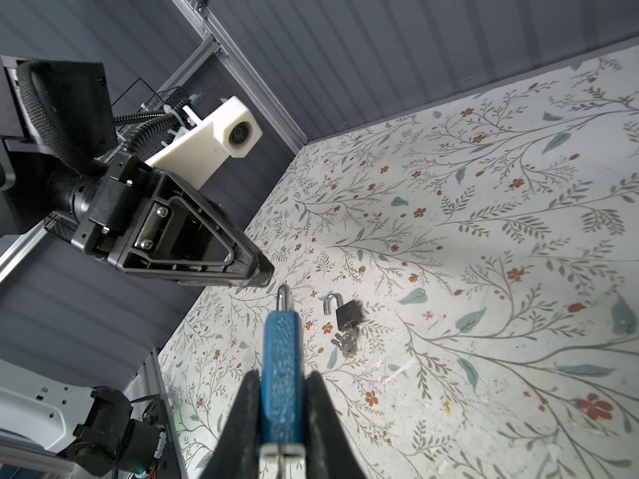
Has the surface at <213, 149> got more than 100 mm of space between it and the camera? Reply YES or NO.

YES.

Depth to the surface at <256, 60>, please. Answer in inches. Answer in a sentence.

The surface at <256, 60> sits 28.6 in from the camera.

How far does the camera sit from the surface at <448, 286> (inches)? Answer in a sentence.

The depth of the surface at <448, 286> is 12.5 in.

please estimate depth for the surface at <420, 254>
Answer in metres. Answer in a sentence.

The distance between the lens and the surface at <420, 254> is 0.361 m.

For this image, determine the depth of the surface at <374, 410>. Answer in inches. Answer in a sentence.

The distance between the lens and the surface at <374, 410> is 11.2 in.

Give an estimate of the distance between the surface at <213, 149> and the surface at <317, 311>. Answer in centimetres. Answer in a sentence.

Measured point to point, the surface at <213, 149> and the surface at <317, 311> are 27.9 cm apart.

